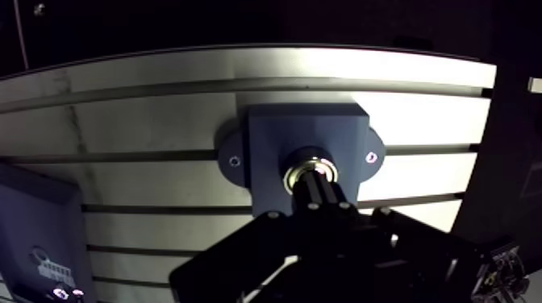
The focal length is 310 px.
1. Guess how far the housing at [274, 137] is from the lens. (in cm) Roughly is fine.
about 19 cm
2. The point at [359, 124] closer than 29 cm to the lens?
yes
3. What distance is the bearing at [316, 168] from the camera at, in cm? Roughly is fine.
about 18 cm
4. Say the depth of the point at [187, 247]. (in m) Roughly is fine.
about 0.26 m
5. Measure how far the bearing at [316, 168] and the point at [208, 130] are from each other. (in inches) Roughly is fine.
about 3 in
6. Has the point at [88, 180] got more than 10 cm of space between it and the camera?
yes
